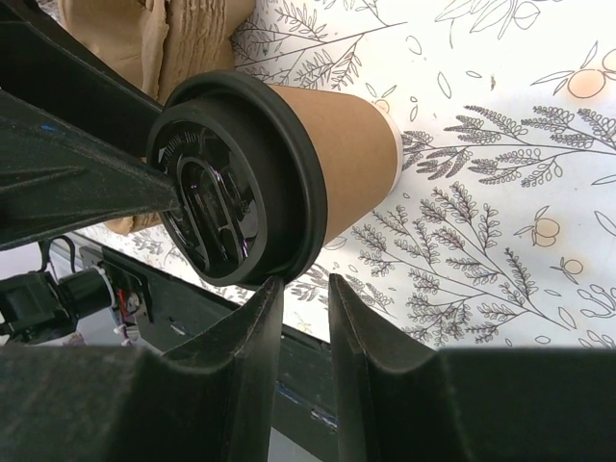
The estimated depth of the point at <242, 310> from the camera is 0.106 m.
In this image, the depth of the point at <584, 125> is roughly 0.149 m.
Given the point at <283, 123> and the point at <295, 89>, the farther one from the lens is the point at <295, 89>.
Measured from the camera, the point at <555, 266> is 0.171 m away.
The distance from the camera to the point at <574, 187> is 0.157 m.
